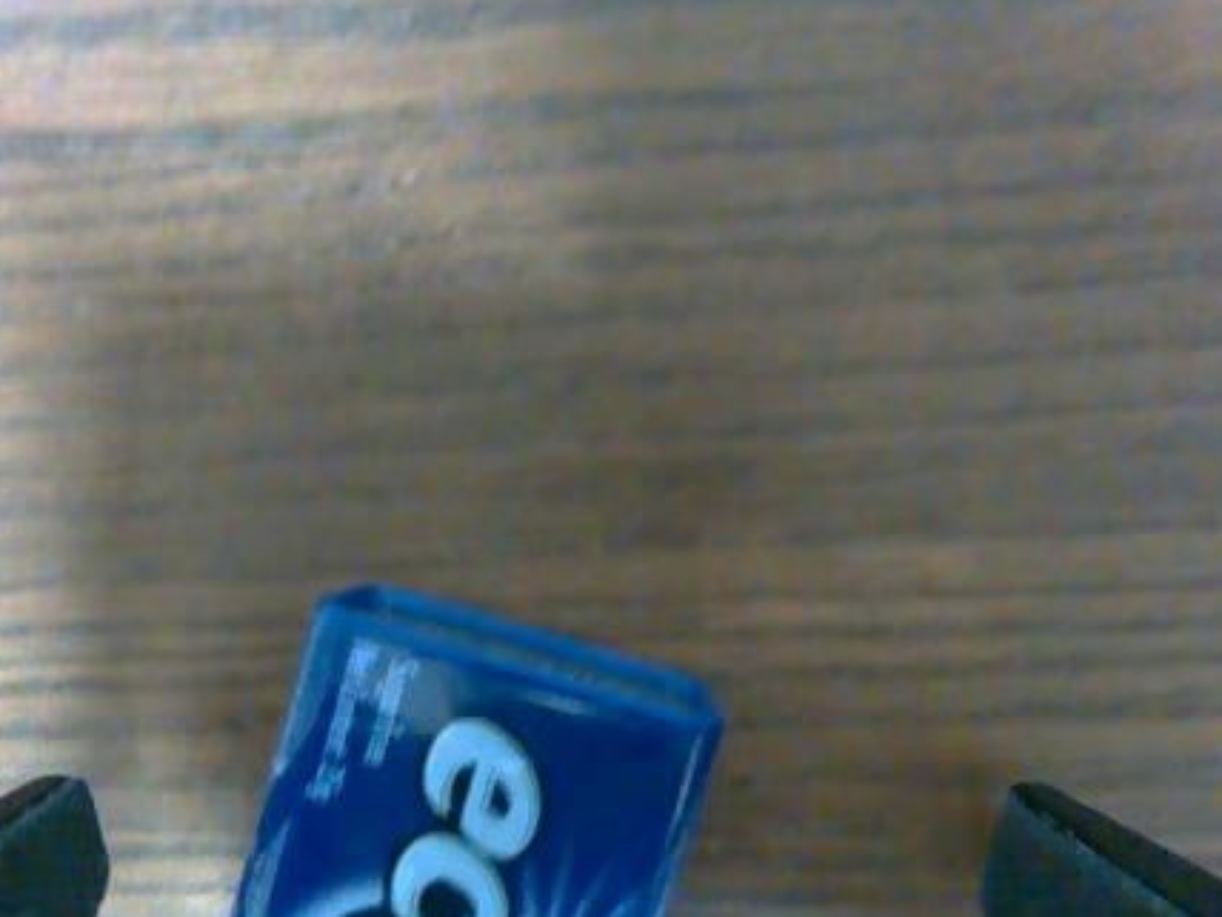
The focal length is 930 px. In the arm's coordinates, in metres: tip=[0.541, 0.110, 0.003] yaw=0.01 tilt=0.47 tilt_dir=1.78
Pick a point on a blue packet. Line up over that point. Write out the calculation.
Blue packet: at (492, 758)
Where the gripper would land: (524, 830)
Offset right in the image ≈ -0.002 m
Offset up in the image ≈ 0.010 m
Image right, in the arm's axes = (cos(yaw), sin(yaw)) = (cos(0.01), sin(0.01)) = (1.000, 0.010)
Image up, in the arm's axes = (-sin(yaw), cos(yaw)) = (-0.010, 1.000)
Move = offset right × image right + offset up × image up = -0.002 × (1.000, 0.010) + 0.010 × (-0.010, 1.000) = (-0.002, 0.010) m
New position = tip + move = (0.541, 0.110) + (-0.002, 0.010) = (0.539, 0.120) m
Distance to move = √((-0.002)² + 0.010²) = 0.010 m
Lined up before moving (within 0.02 m)? 0.010 < 0.02, so yes
